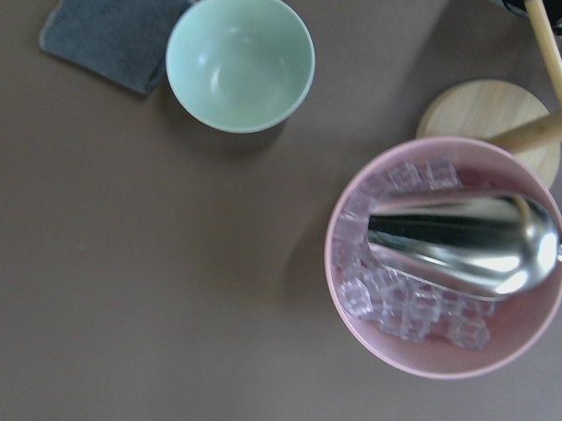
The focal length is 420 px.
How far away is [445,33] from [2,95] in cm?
47.1

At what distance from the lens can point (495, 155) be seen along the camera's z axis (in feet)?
1.142

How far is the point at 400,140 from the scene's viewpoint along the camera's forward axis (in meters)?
0.442

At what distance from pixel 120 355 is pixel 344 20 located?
417 millimetres

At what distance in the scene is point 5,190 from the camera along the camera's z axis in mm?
428

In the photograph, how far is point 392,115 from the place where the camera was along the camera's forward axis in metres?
0.443

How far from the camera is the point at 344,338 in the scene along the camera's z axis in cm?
43.0

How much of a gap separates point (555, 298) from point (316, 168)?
24.2 cm

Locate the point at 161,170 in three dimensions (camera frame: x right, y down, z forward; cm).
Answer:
(-12.3, -4.1, 43.3)

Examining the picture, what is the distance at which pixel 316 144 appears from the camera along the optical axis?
17.29 inches

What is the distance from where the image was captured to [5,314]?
42.1 centimetres

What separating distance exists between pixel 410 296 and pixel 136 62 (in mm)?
360

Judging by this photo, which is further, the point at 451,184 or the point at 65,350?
the point at 65,350

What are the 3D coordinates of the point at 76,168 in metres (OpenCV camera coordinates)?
(-0.209, -0.043, 0.431)

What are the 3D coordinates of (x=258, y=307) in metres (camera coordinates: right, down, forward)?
(-0.023, 0.099, 0.428)

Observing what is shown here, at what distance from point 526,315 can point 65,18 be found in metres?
0.531

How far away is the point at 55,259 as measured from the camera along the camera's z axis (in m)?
0.426

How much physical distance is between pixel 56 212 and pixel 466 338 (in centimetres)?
41.1

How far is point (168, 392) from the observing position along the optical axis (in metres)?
0.422

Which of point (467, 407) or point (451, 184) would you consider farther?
point (467, 407)
